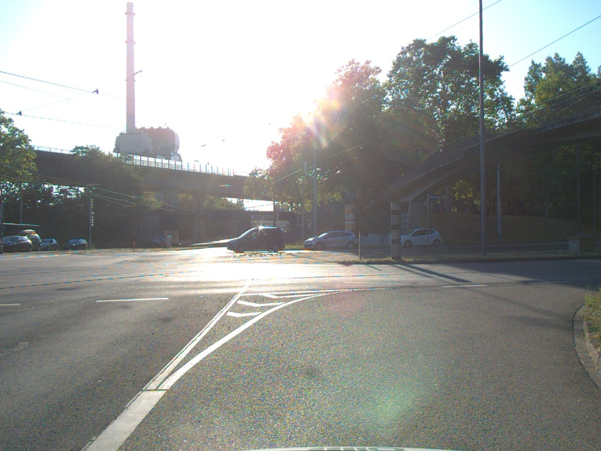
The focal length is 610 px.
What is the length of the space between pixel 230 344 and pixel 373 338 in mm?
2022

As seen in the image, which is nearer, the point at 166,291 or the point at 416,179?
the point at 166,291

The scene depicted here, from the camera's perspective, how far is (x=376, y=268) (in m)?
22.8

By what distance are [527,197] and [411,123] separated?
17.2 metres

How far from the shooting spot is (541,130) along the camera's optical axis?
3194 centimetres

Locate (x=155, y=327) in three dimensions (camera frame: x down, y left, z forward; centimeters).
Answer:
(152, 227, 962)

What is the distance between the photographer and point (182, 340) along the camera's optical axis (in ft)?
28.0

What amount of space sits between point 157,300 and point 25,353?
17.6ft

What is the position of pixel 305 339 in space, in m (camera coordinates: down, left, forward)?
(1.52, -0.07, 8.51)

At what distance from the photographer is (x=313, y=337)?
871 centimetres

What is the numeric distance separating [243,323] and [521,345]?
4317mm

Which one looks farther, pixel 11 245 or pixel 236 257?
pixel 11 245

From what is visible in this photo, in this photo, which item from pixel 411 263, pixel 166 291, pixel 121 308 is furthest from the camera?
pixel 411 263

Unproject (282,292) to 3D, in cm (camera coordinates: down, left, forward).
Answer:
(154, 43, 1461)

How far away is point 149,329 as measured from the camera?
372 inches

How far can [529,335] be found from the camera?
8870mm

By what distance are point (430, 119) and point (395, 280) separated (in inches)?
2257

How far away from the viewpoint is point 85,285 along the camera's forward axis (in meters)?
16.8

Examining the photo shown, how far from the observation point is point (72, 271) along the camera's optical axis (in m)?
22.5

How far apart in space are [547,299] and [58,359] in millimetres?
10189

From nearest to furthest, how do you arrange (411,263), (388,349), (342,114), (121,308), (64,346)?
(388,349), (64,346), (121,308), (411,263), (342,114)

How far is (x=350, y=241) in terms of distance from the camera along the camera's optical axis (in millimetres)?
49307
